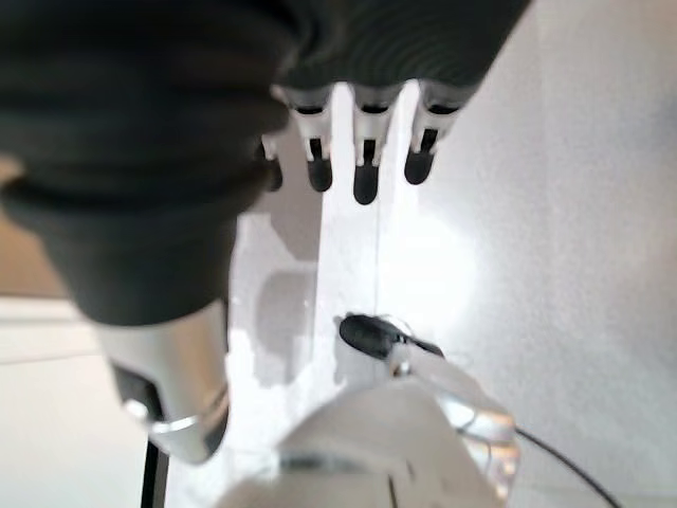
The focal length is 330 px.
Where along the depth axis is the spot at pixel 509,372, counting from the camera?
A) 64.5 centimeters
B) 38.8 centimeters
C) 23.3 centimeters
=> A
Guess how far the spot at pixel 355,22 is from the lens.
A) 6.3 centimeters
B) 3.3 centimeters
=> A
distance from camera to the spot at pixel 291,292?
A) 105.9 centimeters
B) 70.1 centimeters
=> B
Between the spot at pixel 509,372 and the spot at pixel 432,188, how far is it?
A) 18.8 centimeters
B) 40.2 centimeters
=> B
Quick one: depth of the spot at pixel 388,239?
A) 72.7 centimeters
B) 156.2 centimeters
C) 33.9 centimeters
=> A
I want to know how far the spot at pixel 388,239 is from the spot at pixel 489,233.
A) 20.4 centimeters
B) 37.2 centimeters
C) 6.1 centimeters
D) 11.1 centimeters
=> A
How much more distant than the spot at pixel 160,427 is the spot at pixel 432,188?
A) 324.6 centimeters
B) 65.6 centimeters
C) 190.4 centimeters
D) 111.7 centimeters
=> B
